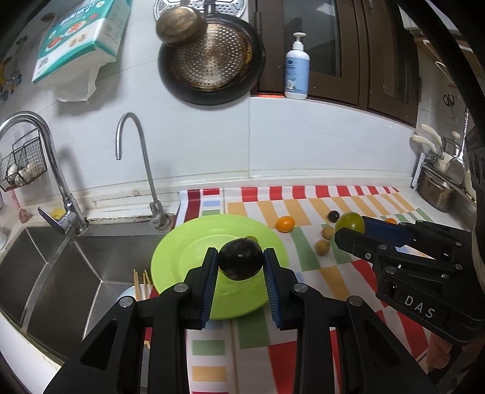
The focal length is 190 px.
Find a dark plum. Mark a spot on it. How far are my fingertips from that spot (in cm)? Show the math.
Where the fingertips would meet: pixel (240, 254), depth ≈ 13.1 cm
Dark plum: pixel (240, 258), depth ≈ 11.2 cm
Forward = object depth − fingertip depth = 11.2 − 13.1 = -1.9 cm
Right of the fingertips ≈ 0.0 cm
Down from the fingertips ≈ -0.2 cm
Distance = √(forward² + right² + down²) = √((-1.9)² + 0.0² + (-0.2)²) = 1.9 cm
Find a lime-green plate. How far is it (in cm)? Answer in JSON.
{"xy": [182, 258], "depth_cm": 30.1}
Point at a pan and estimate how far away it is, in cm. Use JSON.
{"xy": [212, 55], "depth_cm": 27.2}
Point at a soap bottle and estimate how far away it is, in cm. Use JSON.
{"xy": [297, 76], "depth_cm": 35.2}
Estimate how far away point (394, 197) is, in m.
0.478
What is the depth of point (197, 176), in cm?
46.1
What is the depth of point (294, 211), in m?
0.423
